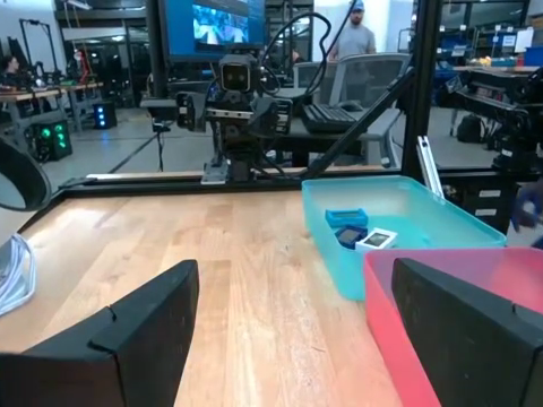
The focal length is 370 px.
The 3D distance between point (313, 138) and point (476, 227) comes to 61.2 cm.
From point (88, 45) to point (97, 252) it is 518.9 cm.
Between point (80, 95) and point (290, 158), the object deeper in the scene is point (80, 95).
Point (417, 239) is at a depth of 54.8 cm.
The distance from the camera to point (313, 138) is 100.8 cm.
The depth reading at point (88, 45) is 472.5 cm.
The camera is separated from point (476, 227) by 44.7 cm.
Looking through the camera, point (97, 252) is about 51.8 cm away.
